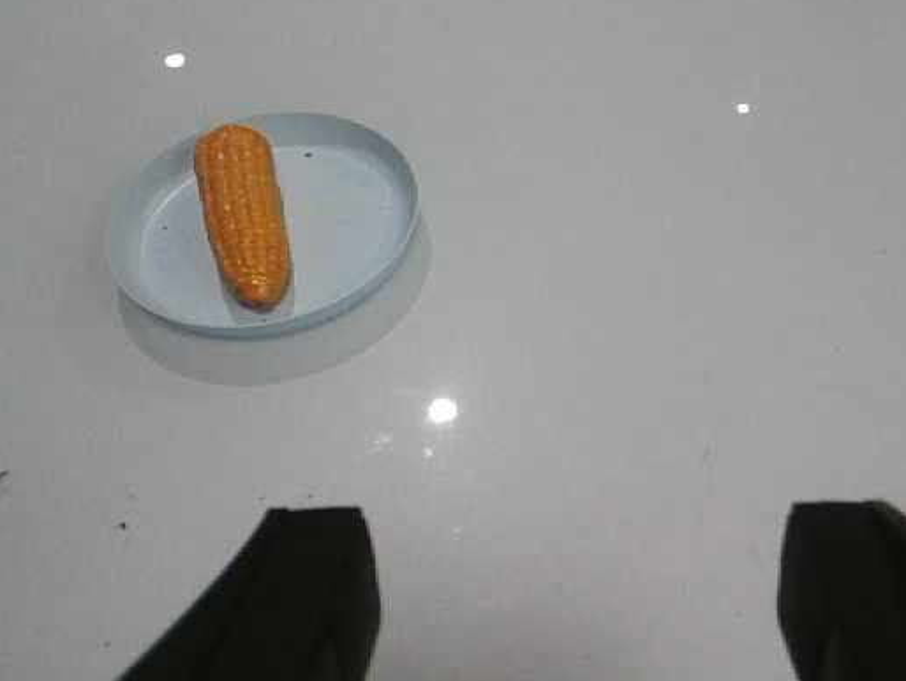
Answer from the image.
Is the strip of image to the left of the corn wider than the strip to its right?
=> No
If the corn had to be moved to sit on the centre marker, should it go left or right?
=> Right
